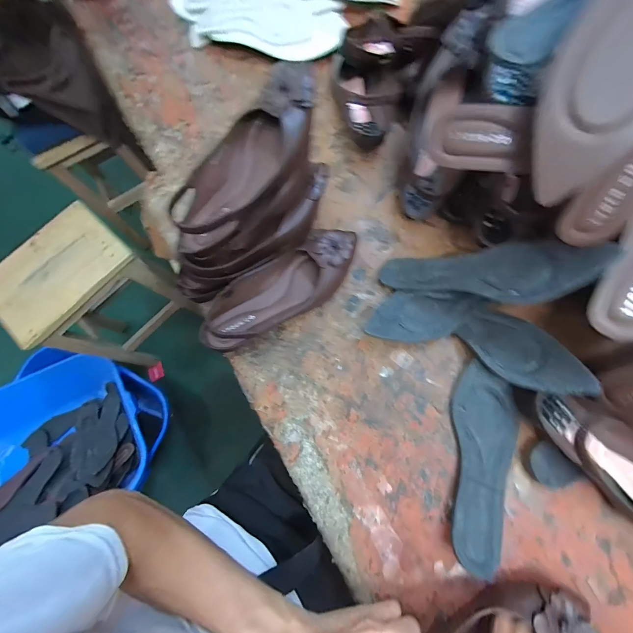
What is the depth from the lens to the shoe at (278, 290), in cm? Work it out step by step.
Opposite edges: (201, 340), (356, 240)
Physical size across the line of sight ≈ 25.9 cm
Size in the image = √((356 - 201)² + (340 - 240)²) = 184 px
Focal length ≈ 290 px
Depth = focal length × physical size / size in the image = 290 × 25.9 / 184 = 40.8 cm
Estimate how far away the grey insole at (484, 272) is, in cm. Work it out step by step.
Opposite edges: (378, 272), (616, 259)
Physical size across the line of sight ≈ 28.8 cm
Size in the image = √((616 - 378)² + (272 - 259)²) = 238 px
Depth = focal length × physical size / size in the image = 290 × 28.8 / 238 = 35.1 cm
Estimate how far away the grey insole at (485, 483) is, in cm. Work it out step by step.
Opposite edges: (483, 365), (486, 580)
Physical size across the line of sight ≈ 25.9 cm
Size in the image = √((486 - 483)² + (580 - 365)²) = 215 px
Depth = focal length × physical size / size in the image = 290 × 25.9 / 215 = 34.9 cm
